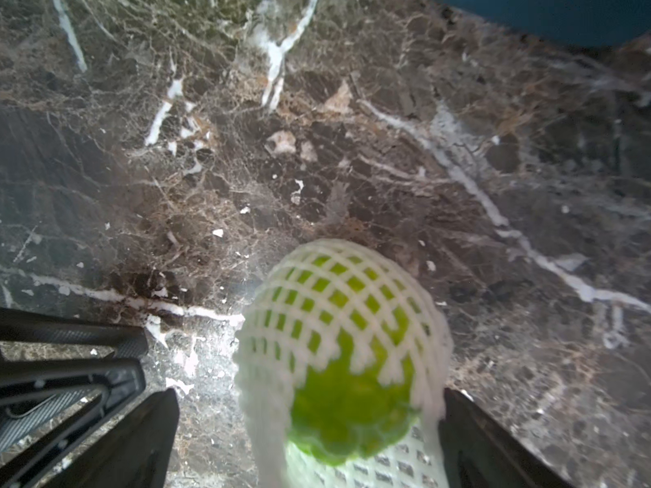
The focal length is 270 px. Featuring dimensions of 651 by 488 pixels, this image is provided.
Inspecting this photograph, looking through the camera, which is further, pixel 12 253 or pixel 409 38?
pixel 12 253

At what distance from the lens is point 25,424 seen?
0.115m

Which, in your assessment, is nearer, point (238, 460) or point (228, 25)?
point (228, 25)

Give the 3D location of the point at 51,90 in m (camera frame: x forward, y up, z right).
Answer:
(0.151, 0.085, -0.163)

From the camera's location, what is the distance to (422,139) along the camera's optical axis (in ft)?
0.475

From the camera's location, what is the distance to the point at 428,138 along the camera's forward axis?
0.144m

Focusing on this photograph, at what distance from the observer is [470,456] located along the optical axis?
0.079 meters

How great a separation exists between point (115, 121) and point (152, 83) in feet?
0.102

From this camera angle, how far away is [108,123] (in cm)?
15.1

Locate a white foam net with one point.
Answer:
[268,391]

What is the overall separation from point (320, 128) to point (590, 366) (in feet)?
0.591

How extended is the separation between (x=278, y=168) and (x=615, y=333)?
0.189m

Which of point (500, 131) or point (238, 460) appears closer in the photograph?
point (500, 131)

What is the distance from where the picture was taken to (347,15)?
14.1cm

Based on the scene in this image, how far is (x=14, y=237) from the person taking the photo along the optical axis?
16.0 centimetres

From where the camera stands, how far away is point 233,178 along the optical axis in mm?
151

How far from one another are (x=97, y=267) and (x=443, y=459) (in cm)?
20.0

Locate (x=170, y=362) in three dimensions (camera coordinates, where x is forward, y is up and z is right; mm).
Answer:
(162, -69, -97)
